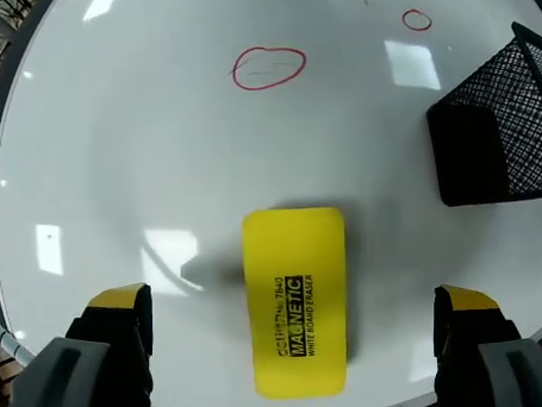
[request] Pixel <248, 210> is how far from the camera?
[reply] It's 14.5 cm away.
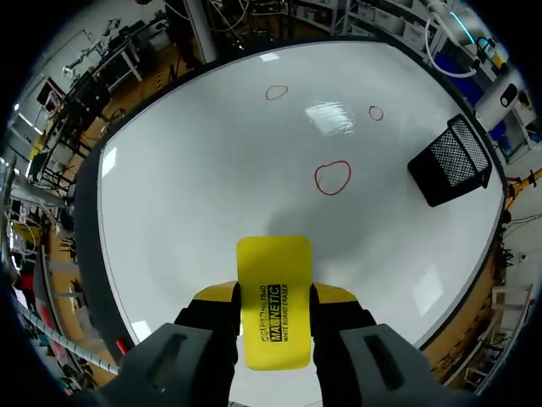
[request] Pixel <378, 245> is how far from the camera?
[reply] It's 17.0 cm away.
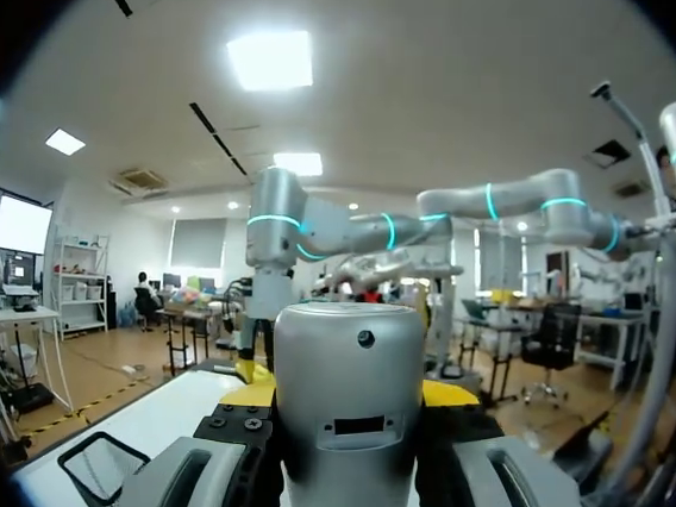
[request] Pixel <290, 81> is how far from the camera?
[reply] It's 167.5 cm away.
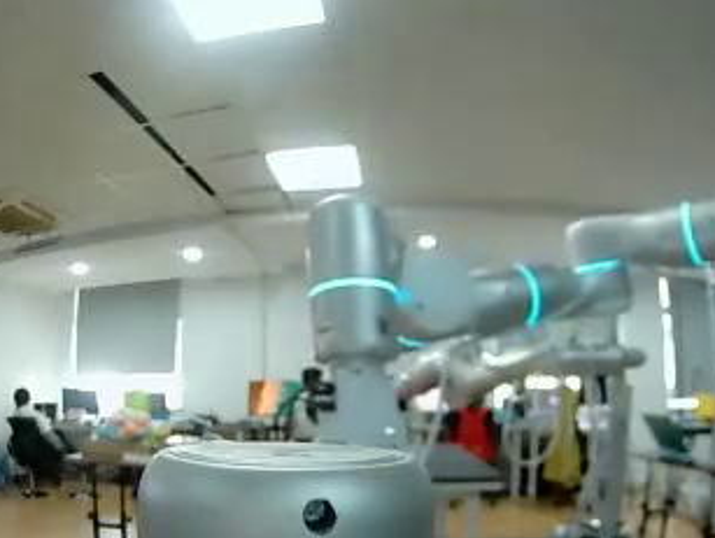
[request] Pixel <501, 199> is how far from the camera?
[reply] It's 403.1 cm away.
